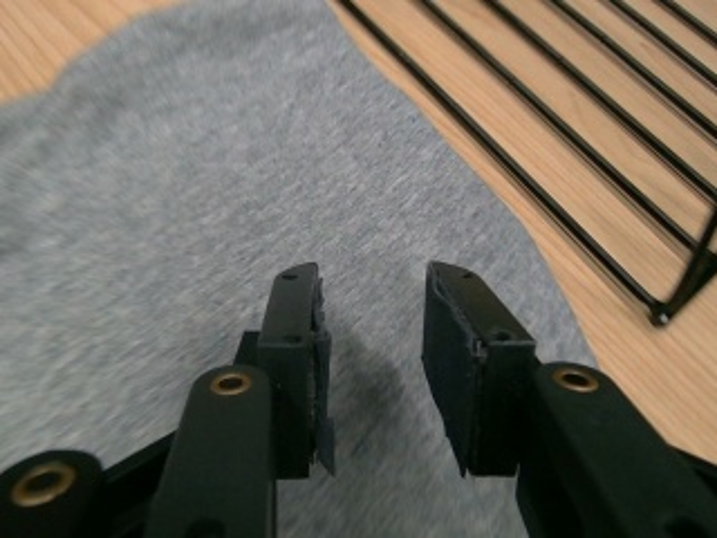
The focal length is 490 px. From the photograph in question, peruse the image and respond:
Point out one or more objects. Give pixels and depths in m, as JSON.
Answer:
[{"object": "cloth", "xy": [135, 225], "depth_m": 0.131}]

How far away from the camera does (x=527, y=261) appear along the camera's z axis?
0.495 ft

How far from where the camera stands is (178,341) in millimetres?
106

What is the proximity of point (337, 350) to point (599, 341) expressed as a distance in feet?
0.250

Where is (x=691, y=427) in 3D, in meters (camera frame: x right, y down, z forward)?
(0.090, 0.043, 0.137)

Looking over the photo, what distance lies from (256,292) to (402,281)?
0.042m

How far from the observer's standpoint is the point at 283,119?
16.2 cm

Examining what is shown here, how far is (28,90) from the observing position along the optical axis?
14.5 cm

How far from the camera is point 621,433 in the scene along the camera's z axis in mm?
61

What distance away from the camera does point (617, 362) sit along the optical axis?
0.141m

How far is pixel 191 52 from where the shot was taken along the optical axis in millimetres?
162

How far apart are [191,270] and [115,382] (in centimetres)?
3.4

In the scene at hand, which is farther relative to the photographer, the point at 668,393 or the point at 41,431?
the point at 668,393

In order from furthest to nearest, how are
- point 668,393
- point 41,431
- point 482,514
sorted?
1. point 668,393
2. point 482,514
3. point 41,431

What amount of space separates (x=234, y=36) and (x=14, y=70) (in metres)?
0.072

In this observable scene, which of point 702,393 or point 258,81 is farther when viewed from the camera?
point 258,81

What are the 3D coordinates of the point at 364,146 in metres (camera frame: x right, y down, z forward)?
(0.002, -0.041, 0.164)

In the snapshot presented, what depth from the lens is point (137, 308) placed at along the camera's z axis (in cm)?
12.0
